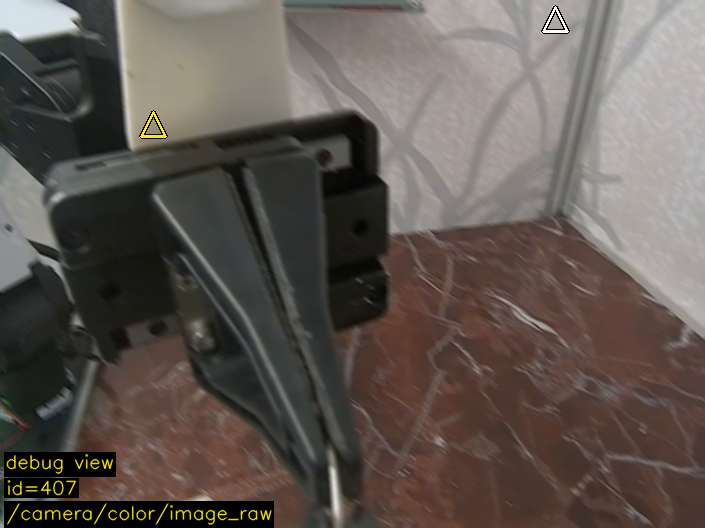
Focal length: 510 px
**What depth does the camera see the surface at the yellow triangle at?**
Roughly 6 inches.

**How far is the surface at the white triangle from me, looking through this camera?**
Roughly 30 inches.

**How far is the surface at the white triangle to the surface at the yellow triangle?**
Roughly 31 inches.

